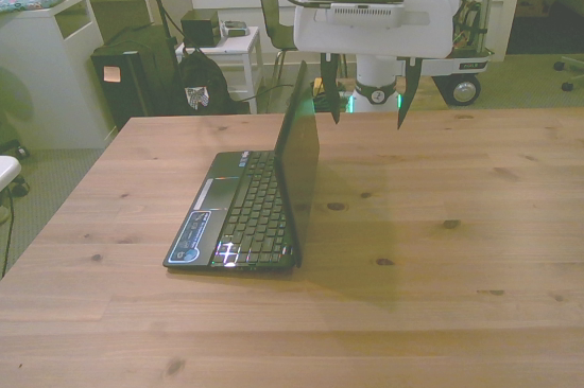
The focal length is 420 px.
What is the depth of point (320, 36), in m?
0.533
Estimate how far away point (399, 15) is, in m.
0.499
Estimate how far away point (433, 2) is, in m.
0.481
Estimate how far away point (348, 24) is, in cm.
51.8
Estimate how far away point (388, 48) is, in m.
0.515
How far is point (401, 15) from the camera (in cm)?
49.9
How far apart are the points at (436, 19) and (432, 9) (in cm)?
1.3
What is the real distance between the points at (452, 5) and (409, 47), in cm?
6.6
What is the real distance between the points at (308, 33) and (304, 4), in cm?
3.6
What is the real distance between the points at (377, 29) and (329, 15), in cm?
6.3
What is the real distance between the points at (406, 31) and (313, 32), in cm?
11.6
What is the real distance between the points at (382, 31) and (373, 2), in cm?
3.8
